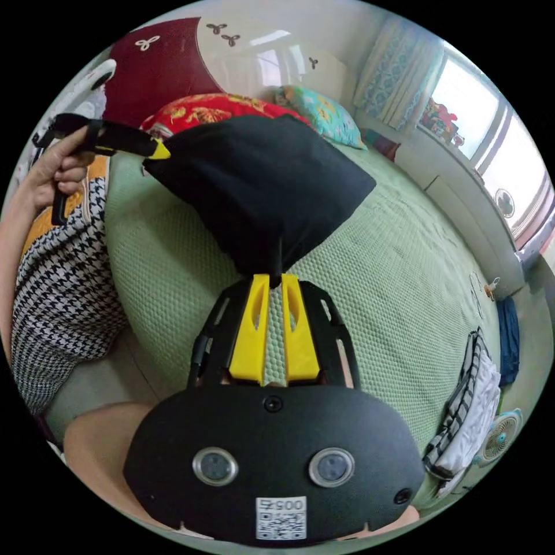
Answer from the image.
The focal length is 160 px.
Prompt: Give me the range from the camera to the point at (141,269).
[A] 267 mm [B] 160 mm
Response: [B]

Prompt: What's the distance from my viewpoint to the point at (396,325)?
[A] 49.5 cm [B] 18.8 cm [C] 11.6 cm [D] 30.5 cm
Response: [B]

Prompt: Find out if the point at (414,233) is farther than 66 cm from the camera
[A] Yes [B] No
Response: [B]

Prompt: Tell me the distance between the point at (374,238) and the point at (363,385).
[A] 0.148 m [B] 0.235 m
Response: [B]

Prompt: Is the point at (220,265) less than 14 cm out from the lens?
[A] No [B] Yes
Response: [A]

